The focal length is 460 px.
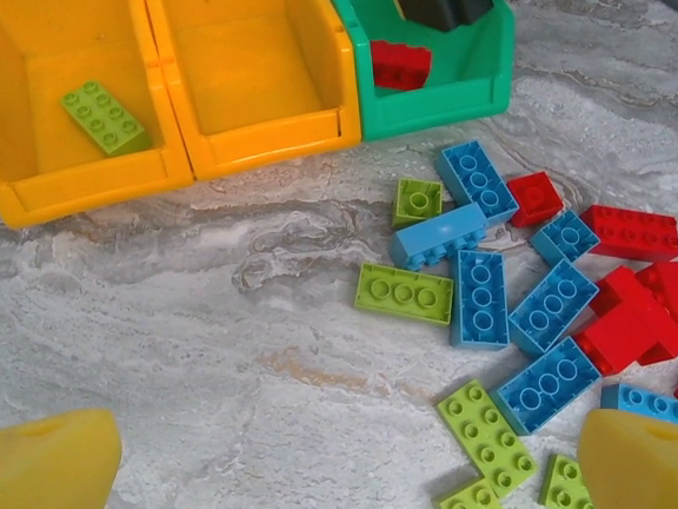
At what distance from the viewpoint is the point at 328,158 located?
36.3 cm

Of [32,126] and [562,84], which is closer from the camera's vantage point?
[32,126]

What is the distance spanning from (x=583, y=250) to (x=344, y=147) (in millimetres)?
186

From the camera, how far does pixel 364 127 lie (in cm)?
33.0

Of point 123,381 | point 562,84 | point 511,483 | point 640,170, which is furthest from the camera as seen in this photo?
point 562,84

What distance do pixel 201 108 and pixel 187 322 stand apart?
17.2 centimetres

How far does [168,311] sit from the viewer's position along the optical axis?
306 millimetres

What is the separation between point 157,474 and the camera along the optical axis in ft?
0.877

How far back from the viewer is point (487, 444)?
0.912ft

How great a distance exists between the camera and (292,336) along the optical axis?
12.02 inches

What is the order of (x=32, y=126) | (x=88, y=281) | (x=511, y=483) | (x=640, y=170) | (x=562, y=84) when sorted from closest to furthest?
(x=511, y=483) → (x=88, y=281) → (x=32, y=126) → (x=640, y=170) → (x=562, y=84)

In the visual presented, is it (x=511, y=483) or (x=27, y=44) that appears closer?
(x=511, y=483)

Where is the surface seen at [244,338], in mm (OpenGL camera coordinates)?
(-62, -55, -302)

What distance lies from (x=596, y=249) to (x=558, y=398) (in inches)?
4.73

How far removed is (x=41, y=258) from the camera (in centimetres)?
31.4

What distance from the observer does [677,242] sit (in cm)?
33.1

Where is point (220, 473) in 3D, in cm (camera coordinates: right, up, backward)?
(-7.0, -12.9, -27.0)

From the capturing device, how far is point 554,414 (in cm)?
27.4

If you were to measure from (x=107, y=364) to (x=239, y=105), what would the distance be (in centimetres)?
21.6

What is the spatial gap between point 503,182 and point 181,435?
27.7 centimetres

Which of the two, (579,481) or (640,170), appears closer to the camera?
(579,481)

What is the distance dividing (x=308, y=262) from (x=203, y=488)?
0.156 meters

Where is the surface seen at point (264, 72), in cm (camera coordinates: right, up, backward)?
(-6.2, 15.1, -38.6)
